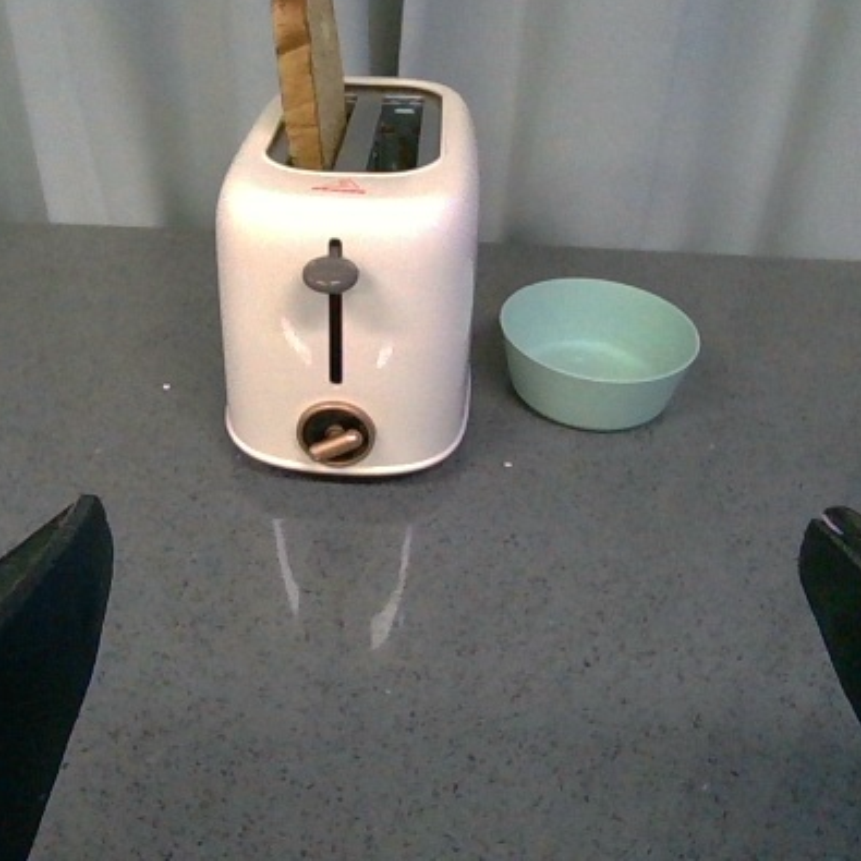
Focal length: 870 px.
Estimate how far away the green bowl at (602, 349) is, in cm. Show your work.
True span ≈ 11.4 cm
Opposite edges: (508, 355), (696, 355)
Span in pixels = 696 - 508 = 188 px
Depth = focal length * true span / span in pixels = 870 * 11.4 / 188 = 52.8 cm
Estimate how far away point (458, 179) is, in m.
0.415
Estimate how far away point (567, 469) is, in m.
0.487
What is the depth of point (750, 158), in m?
0.690
